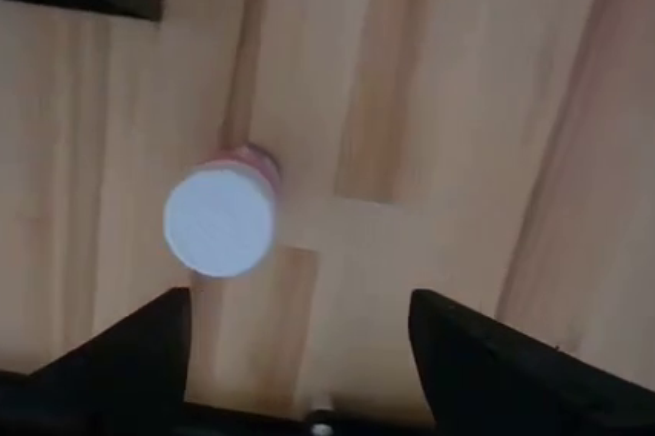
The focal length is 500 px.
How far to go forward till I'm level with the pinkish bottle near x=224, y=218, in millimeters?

The pinkish bottle near x=224, y=218: 59 millimeters.

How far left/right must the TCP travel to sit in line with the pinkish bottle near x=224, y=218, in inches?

For the pinkish bottle near x=224, y=218: 0.9 inches left.

